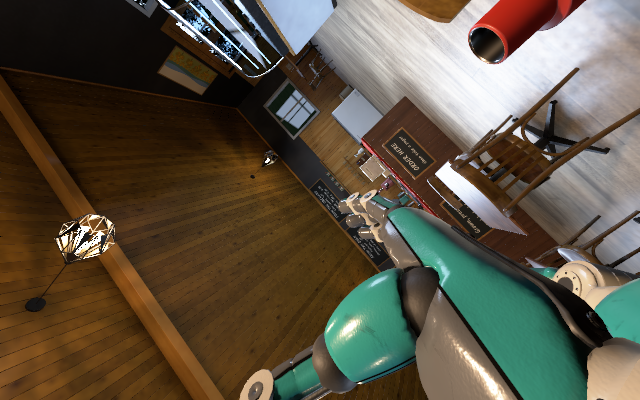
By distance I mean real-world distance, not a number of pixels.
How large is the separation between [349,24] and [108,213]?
413.3cm

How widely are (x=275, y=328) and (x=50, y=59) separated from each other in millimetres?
5464

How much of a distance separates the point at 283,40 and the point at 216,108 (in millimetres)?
4472

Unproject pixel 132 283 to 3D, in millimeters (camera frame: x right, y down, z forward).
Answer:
(-2048, 912, 2556)

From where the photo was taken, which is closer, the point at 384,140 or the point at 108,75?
the point at 384,140

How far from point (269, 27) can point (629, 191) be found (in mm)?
3521

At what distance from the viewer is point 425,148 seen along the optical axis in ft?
11.741

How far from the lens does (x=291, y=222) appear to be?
5421 mm

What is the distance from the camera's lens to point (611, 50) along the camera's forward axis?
1099 millimetres

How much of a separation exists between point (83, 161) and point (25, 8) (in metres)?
2.128

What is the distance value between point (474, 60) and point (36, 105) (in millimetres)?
5539

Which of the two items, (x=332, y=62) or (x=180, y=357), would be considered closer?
(x=180, y=357)

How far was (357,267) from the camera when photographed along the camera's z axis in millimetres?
5954

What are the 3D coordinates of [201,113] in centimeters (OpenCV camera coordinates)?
(-302.9, -221.1, 598.3)

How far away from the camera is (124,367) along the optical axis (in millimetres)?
2104

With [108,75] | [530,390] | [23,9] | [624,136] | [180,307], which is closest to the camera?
[530,390]

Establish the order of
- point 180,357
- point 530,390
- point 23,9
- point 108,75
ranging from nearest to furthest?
point 530,390 → point 180,357 → point 23,9 → point 108,75

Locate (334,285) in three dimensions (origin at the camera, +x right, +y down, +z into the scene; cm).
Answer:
(30.7, 180.9, 495.3)

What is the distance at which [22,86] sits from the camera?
3429mm

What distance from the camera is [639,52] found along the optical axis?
102.4cm

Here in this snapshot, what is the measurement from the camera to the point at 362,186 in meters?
6.489

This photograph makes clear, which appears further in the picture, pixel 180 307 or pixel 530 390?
pixel 180 307

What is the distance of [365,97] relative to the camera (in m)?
5.848
